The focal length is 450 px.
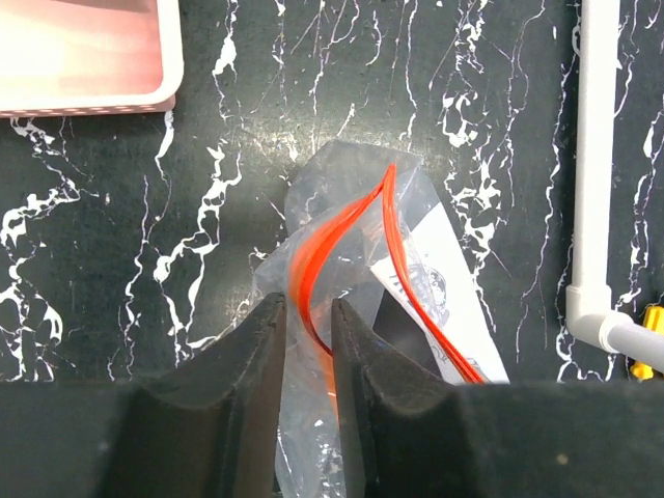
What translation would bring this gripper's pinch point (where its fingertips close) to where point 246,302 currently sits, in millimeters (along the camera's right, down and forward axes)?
(-59, 23, 200)

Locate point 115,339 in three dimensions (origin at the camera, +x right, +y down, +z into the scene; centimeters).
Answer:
(-16.4, 6.9, 33.2)

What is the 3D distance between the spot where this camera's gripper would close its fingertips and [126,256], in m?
0.228

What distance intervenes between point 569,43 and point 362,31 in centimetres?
17.7

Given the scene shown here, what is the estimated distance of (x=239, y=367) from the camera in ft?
0.279

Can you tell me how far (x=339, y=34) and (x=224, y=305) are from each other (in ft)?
0.733

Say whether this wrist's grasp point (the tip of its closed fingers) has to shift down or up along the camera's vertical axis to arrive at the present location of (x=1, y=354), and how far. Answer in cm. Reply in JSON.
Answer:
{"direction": "down", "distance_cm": 5.8}

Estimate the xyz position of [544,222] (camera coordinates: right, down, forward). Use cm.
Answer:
(18.4, -2.3, 39.5)

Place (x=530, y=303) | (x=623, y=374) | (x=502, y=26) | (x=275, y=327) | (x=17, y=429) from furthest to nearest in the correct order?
(x=623, y=374) → (x=530, y=303) → (x=502, y=26) → (x=275, y=327) → (x=17, y=429)

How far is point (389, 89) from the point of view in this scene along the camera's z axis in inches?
13.79

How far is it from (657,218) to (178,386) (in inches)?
18.75

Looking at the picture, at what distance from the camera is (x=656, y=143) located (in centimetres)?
40.8

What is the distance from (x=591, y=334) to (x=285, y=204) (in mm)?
270

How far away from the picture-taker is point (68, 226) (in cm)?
31.4

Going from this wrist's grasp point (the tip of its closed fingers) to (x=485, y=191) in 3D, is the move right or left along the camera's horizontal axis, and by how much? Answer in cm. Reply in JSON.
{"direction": "right", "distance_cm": 13.6}

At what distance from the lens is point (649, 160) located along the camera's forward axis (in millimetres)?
409

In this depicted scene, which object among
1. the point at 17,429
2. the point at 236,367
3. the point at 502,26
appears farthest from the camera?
the point at 502,26

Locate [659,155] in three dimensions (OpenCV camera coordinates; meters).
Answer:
(0.293, -0.084, 0.411)

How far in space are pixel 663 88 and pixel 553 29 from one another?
12.0 centimetres

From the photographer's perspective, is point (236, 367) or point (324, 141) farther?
point (324, 141)

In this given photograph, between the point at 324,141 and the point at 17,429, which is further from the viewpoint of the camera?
the point at 324,141

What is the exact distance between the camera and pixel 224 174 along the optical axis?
333 millimetres

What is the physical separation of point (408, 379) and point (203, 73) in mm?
302

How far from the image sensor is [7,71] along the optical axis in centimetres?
29.1

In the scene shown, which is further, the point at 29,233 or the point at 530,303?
the point at 530,303

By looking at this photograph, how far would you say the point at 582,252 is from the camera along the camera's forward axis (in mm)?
384

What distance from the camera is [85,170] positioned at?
12.27 inches
